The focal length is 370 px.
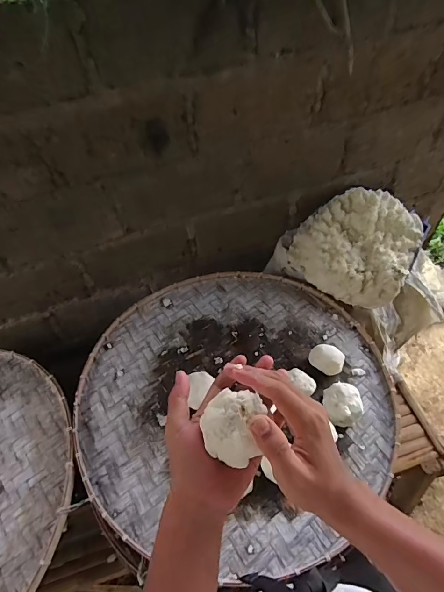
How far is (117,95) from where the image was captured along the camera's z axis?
733 millimetres

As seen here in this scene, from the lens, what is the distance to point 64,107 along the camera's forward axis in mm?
715

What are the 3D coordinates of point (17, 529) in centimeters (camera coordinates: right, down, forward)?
(-37.9, 43.3, 68.1)

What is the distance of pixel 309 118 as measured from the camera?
921 mm

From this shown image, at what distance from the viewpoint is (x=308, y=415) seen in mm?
328

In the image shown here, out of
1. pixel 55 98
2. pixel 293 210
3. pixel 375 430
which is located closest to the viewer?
pixel 55 98

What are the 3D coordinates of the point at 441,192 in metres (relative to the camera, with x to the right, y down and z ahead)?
(0.776, -0.365, 1.303)

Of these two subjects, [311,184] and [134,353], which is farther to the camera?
[311,184]

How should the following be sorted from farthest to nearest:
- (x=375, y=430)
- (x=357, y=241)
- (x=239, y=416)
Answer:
(x=357, y=241) > (x=375, y=430) > (x=239, y=416)

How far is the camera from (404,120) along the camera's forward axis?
1021 mm

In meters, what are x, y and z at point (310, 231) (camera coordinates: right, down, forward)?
(0.248, -0.179, 1.033)

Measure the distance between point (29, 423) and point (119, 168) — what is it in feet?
2.003

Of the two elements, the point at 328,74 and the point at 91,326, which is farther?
the point at 91,326

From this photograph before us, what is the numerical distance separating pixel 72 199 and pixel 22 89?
251 millimetres

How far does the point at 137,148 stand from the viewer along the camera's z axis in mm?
834

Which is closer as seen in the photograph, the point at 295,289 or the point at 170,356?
the point at 170,356

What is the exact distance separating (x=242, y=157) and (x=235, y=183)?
74 millimetres

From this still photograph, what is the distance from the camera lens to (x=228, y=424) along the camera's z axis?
1.126 feet

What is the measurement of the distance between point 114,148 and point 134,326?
1.433 ft

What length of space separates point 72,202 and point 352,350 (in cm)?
76.6

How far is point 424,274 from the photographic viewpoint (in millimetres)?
1745

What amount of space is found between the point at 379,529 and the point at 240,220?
2.919 feet

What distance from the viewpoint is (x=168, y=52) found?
706 millimetres
